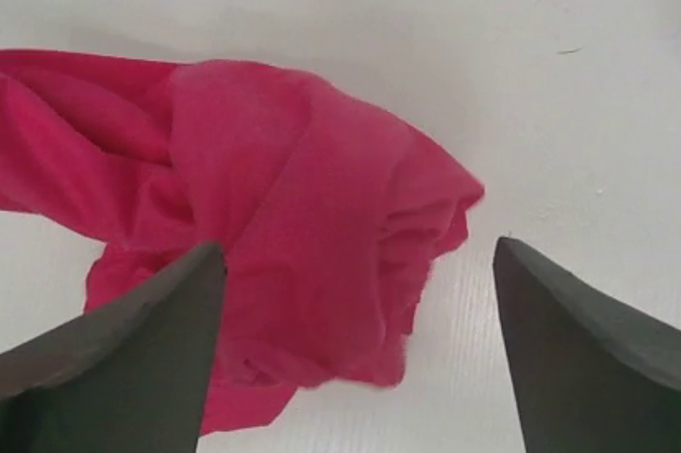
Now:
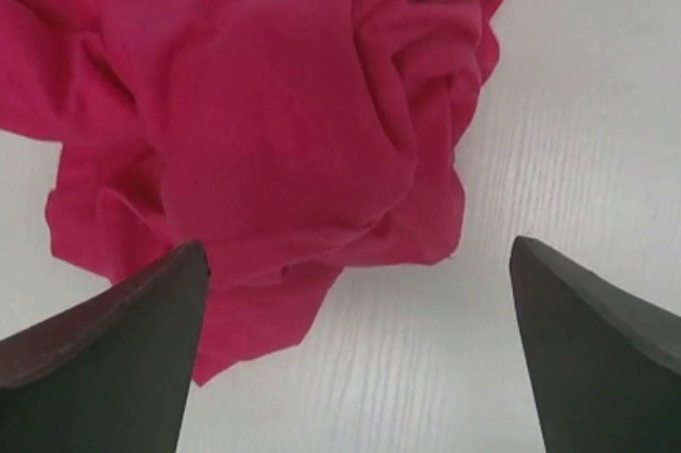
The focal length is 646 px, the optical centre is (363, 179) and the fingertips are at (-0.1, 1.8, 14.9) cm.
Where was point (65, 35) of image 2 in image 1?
[139, 166]
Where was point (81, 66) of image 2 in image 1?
[145, 192]
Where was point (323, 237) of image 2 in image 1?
[308, 352]
